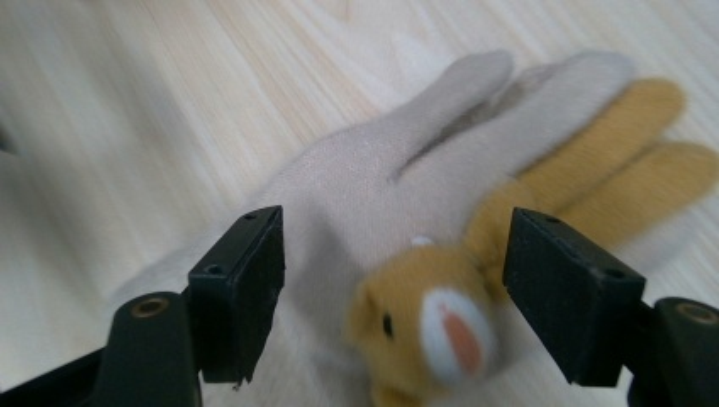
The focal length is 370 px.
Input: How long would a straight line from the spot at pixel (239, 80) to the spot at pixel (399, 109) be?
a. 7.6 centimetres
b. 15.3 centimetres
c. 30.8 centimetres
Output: a.
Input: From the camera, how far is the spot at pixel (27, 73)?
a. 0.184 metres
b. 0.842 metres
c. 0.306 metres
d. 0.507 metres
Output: a.
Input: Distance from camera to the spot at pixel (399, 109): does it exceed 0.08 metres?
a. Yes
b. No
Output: a.
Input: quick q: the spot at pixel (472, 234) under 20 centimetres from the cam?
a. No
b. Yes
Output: b.
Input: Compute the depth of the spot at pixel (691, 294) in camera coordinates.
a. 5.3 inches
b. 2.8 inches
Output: a.
